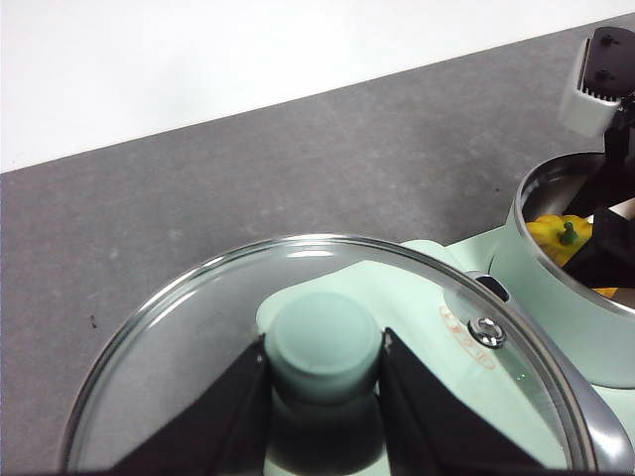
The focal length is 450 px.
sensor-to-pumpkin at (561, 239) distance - 32.9 centimetres.
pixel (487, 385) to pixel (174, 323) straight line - 11.2 centimetres.
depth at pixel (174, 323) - 16.4 centimetres.
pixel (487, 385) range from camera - 15.5 centimetres.
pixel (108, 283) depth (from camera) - 45.2 centimetres.
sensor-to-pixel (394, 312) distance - 17.4 centimetres.
